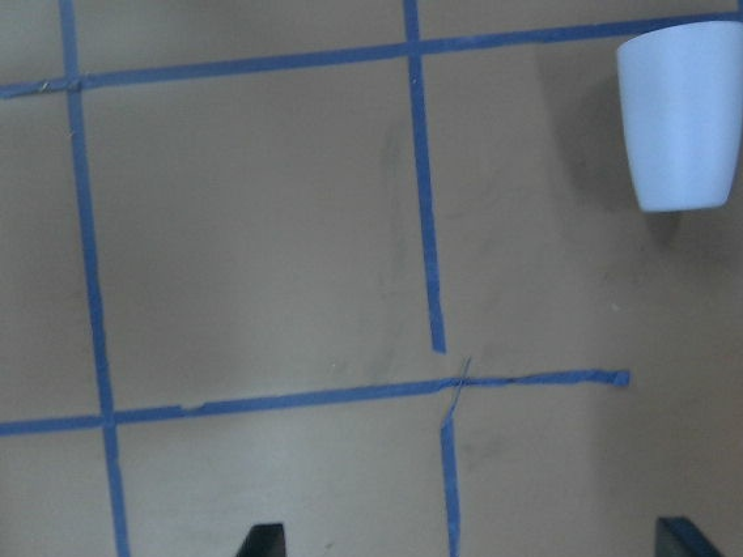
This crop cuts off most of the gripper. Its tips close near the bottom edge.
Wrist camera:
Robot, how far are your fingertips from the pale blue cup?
About 32.2 centimetres.
